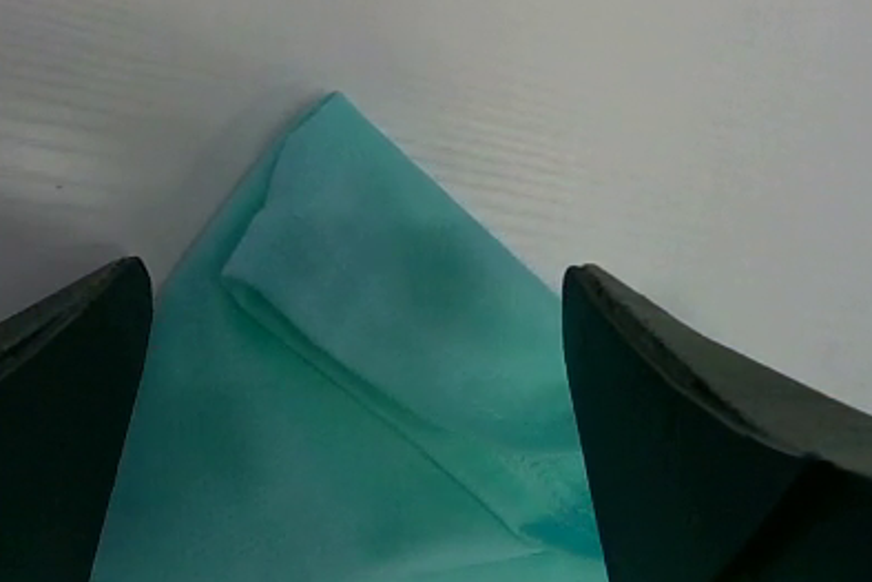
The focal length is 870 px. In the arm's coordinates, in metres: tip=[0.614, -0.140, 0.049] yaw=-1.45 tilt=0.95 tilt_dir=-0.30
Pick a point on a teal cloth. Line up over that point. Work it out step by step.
Teal cloth: at (350, 512)
Where the gripper would land: (314, 264)
Error right in the image: about 0.010 m
Error up in the image: about -0.052 m
Image right, in the arm's axes = (cos(yaw), sin(yaw)) = (cos(-1.45), sin(-1.45)) = (0.121, -0.993)
Image up, in the arm's axes = (-sin(yaw), cos(yaw)) = (0.993, 0.121)
Move = error right * image right + error up * image up = 0.010 * (0.121, -0.993) + (-0.052) * (0.993, 0.121) = (-0.050, -0.016) m
Target = tip + move = (0.614, -0.140) + (-0.050, -0.016) = (0.564, -0.156) m
Distance to move = sqrt((-0.050)^2 + (-0.016)^2) = 0.052 m
Lined up before the move (within 0.02 m)? 0.052 >= 0.02, so no
